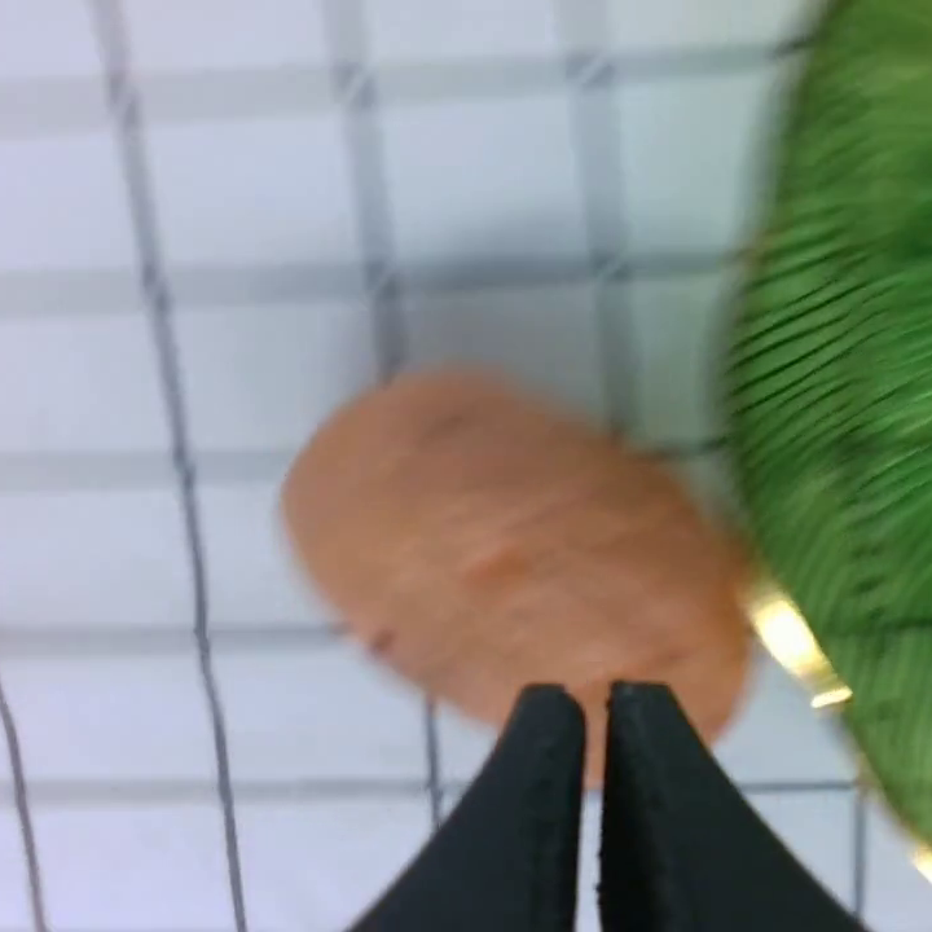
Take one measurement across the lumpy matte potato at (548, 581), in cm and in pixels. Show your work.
Actual size ≈ 8.9 cm
Edges: (306, 450), (742, 686)
Apparent size = √((742 − 306)² + (686 − 450)²) = 496 px
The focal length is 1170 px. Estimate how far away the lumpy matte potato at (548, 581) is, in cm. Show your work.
Depth = focal length × actual size ÷ apparent size = 1170 × 8.9 ÷ 496 = 21.0 cm
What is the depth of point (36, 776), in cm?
26.8
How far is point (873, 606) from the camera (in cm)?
24.2
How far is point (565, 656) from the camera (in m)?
0.20
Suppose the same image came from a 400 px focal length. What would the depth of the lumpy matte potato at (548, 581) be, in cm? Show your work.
Depth = focal length × actual size ÷ apparent size = 400 × 8.9 ÷ 496 = 7.2 cm
